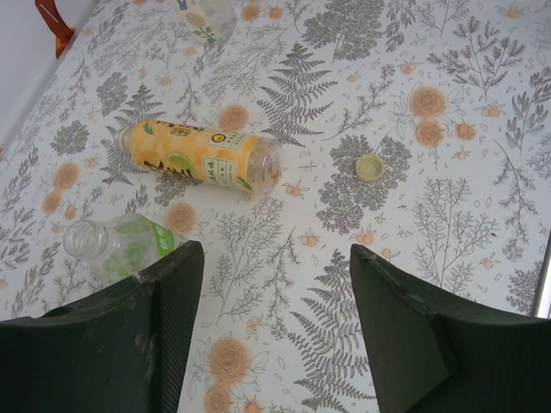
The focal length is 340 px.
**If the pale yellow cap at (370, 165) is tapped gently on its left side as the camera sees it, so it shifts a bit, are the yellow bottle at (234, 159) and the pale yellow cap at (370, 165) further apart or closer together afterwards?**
further apart

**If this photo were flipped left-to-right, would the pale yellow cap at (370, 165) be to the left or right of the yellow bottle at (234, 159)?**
left

